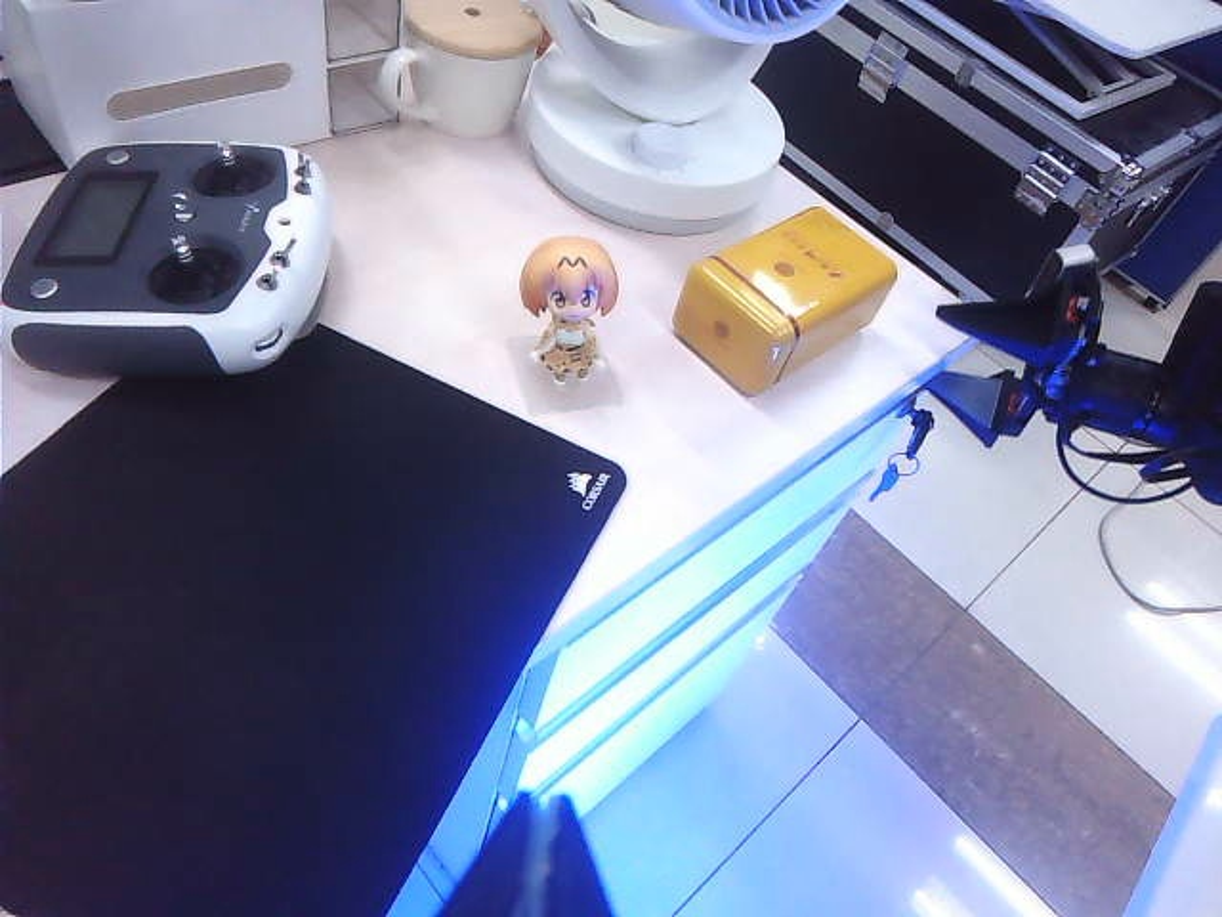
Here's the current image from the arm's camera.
From where the picture was taken, the small figurine is about 47 cm away.
From where the picture was taken, the yellow box is about 54 cm away.
The estimated length of the yellow box is 14 cm.
Measured across, the yellow box comes to 9 cm.
The vector from the small figurine near (x=569, y=281) to the yellow box near (x=766, y=304) has a length of 14 cm.
